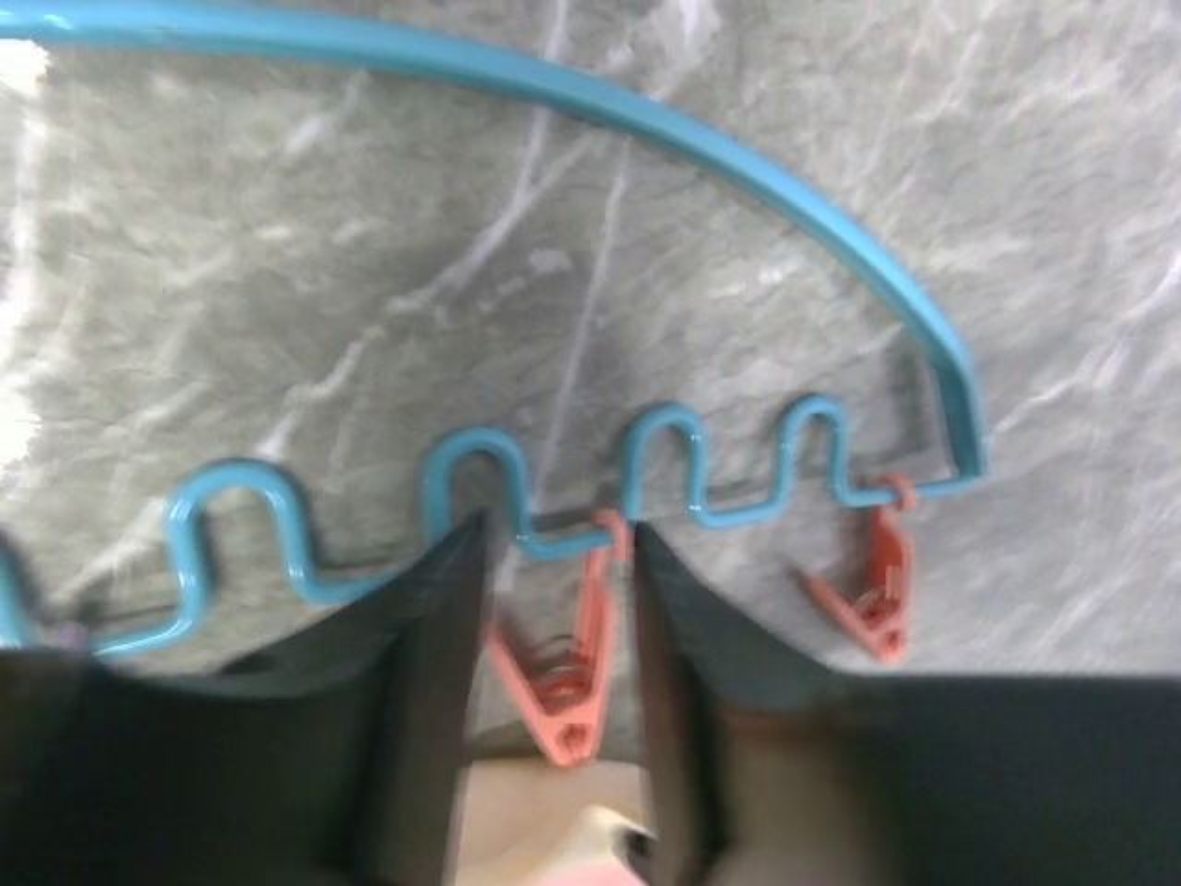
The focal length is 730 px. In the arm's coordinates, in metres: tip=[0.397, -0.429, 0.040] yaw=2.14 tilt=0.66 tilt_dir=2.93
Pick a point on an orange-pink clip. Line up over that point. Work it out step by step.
Orange-pink clip: pixel (560, 693)
Where the gripper would land: (519, 491)
Error right in the image ≈ 0.006 m
Error up in the image ≈ -0.059 m
Image right, in the arm's axes = (cos(yaw), sin(yaw)) = (cos(2.14), sin(2.14)) = (-0.539, 0.842)
Image up, in the arm's axes = (-sin(yaw), cos(yaw)) = (-0.842, -0.539)
Move = error right × image right + error up × image up = 0.006 × (-0.539, 0.842) + (-0.059) × (-0.842, -0.539) = (0.046, 0.037) m
Target = tip + move = (0.397, -0.429) + (0.046, 0.037) = (0.443, -0.392) m
Length of the move = √(0.046² + 0.037²) = 0.059 m
Lined up before moving (within 0.02 m)? 0.059 ≥ 0.02, so no
